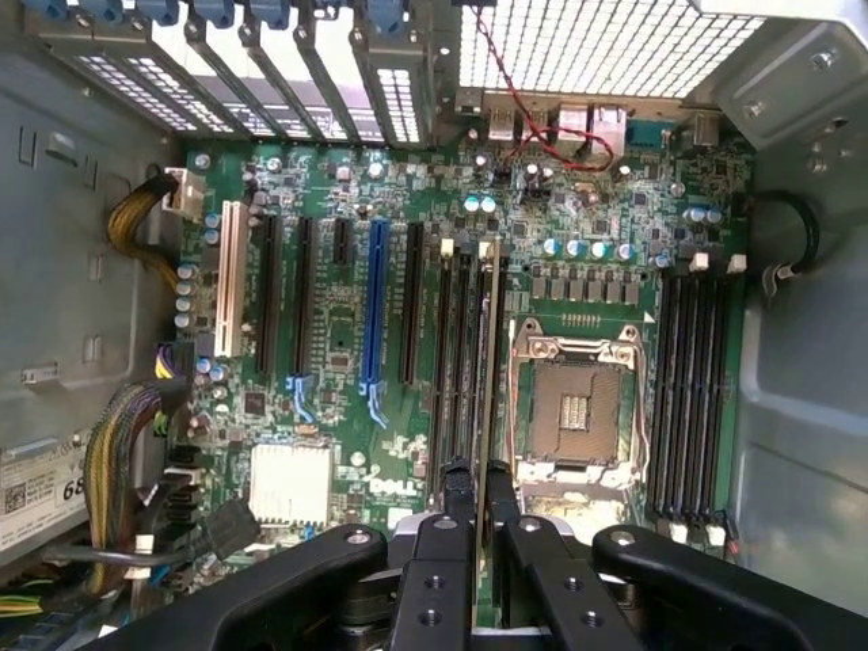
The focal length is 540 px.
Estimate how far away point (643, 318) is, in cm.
29.9
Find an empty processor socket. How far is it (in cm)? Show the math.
Location: (577, 407)
Opposite edges: (572, 461), (578, 363)
Size in pixels = sqrt((578 - 572)^2 + (461 - 363)^2) = 98 px
Actual size: about 5.5 cm
Distance = focal length * actual size / size in pixels = 540 * 5.5 / 98 = 30.3 cm
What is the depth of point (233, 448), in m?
0.308
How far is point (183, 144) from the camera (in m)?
0.305
